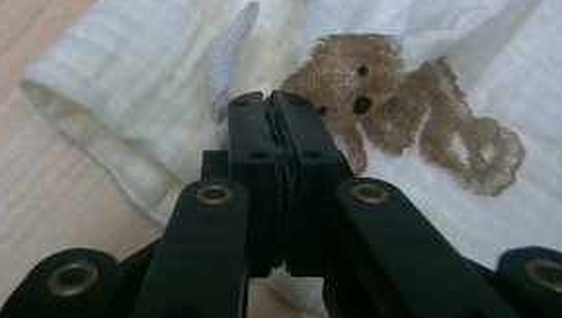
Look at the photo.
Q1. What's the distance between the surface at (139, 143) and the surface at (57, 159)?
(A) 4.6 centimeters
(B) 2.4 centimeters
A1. (B)

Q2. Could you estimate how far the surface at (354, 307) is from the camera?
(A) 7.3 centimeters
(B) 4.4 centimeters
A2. (A)

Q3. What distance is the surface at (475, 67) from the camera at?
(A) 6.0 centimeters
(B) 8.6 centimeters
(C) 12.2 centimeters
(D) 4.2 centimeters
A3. (C)

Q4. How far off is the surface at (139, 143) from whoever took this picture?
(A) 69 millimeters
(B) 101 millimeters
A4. (B)

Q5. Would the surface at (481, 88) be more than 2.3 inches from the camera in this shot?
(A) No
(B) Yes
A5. (B)

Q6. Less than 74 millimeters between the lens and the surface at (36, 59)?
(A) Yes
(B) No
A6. (B)

